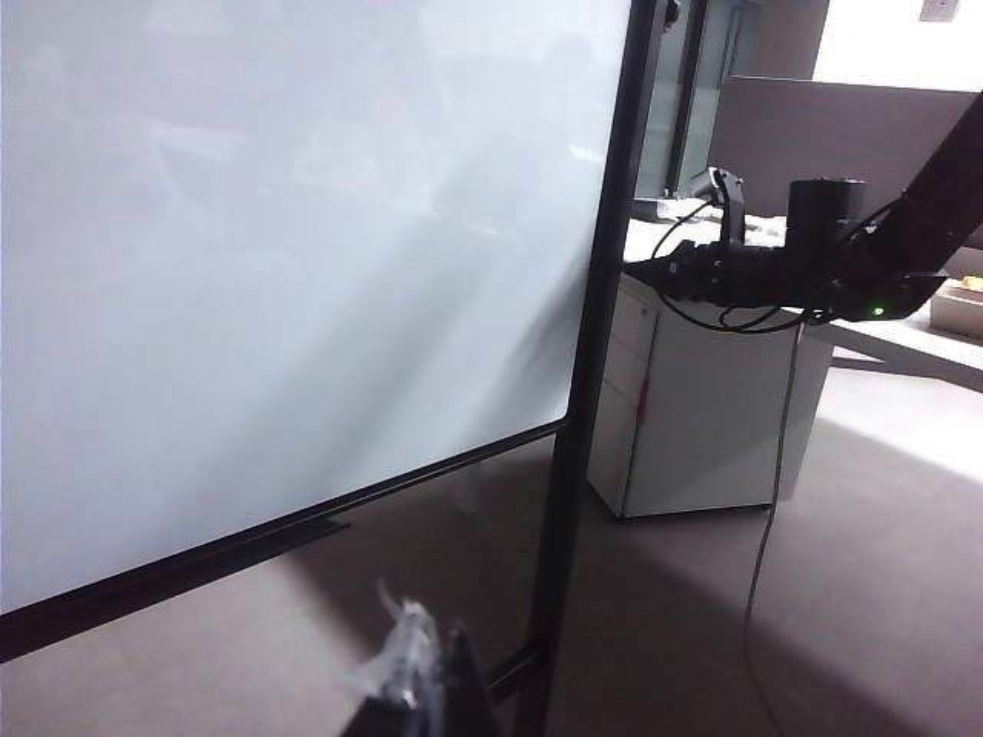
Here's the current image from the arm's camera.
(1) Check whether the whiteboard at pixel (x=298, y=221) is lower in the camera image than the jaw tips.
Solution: No.
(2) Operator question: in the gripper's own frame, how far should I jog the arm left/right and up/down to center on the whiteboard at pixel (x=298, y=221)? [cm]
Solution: Left: 13.3 centimeters, then down: 6.1 centimeters.
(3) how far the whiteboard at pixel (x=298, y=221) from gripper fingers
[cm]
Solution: About 42.0 centimeters.
